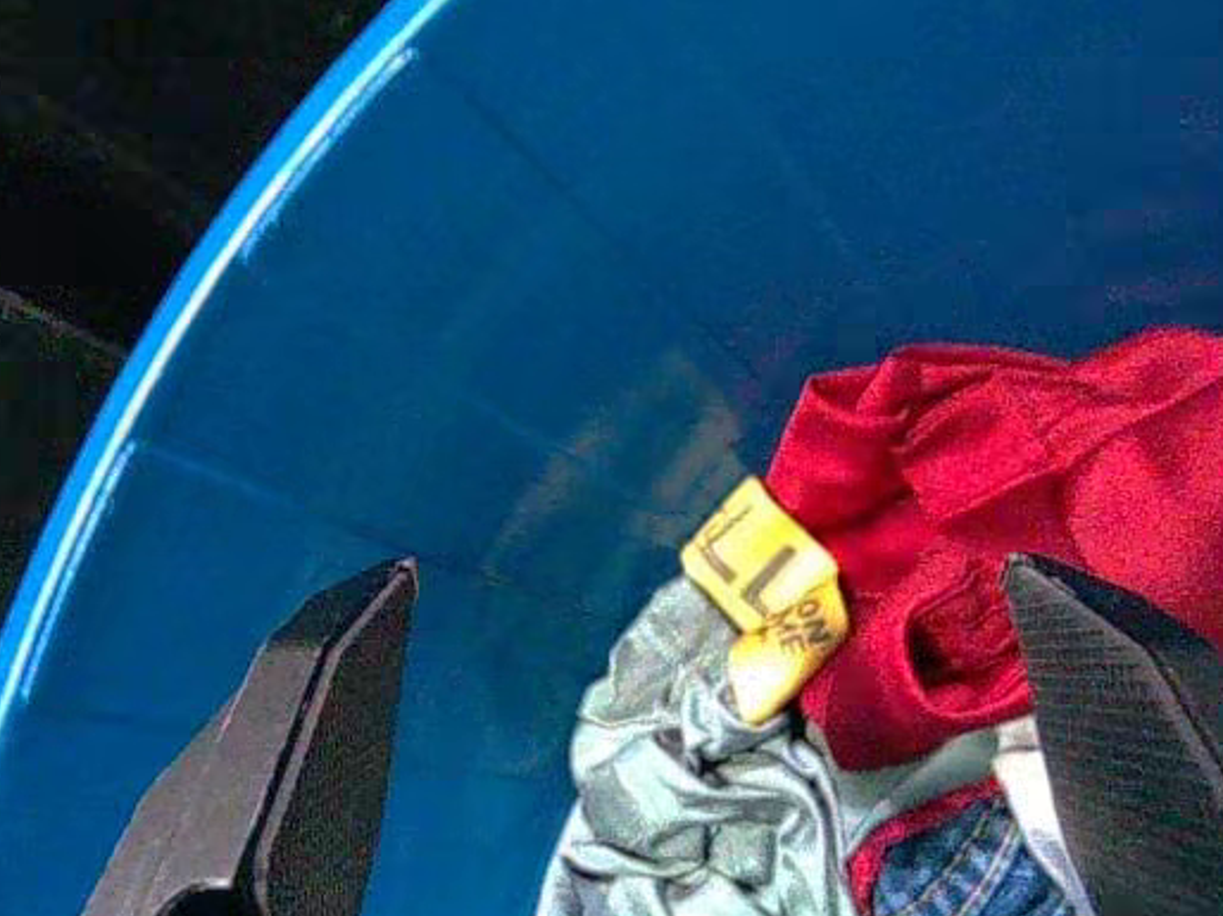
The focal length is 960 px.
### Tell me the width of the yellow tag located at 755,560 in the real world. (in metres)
0.031 m

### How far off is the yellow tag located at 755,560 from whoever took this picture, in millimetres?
250 mm

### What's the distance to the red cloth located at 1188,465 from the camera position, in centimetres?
17.6 cm

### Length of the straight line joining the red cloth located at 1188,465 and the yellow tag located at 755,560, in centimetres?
10.4 cm

